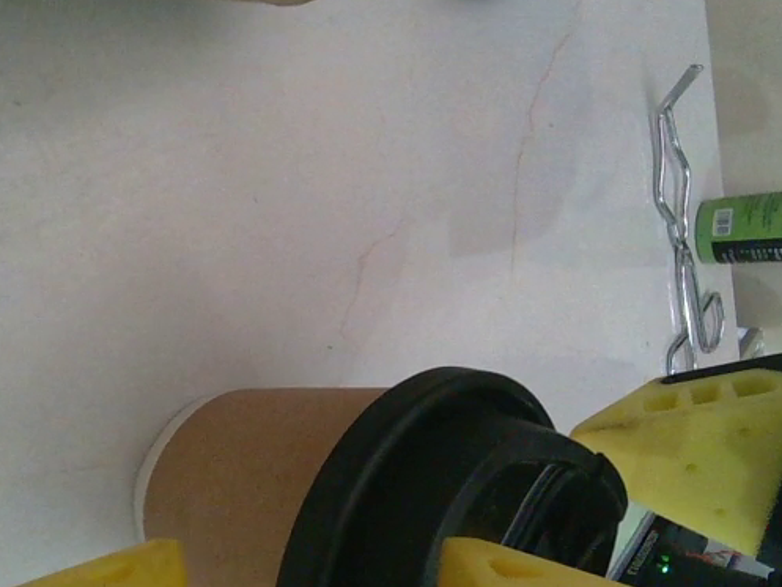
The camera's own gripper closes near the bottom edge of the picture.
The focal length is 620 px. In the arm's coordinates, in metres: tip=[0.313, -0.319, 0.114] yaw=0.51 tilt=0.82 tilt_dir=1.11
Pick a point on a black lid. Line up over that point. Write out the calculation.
Black lid: pixel (442, 460)
Going straight down, the gripper lands at: (264, 550)
Error right in the picture ≈ 0.027 m
Error up in the picture ≈ 0.013 m
Picture right, in the arm's axes = (cos(yaw), sin(yaw)) = (cos(0.51), sin(0.51)) = (0.873, 0.488)
Picture up, in the arm's axes = (-sin(yaw), cos(yaw)) = (-0.488, 0.873)
Move = error right × picture right + error up × picture up = 0.027 × (0.873, 0.488) + 0.013 × (-0.488, 0.873) = (0.017, 0.025) m
Target = tip + move = (0.313, -0.319) + (0.017, 0.025) = (0.330, -0.294) m
Distance to move = √(0.017² + 0.025²) = 0.030 m
Already lined up (within 0.02 m)? 0.030 ≥ 0.02, so no
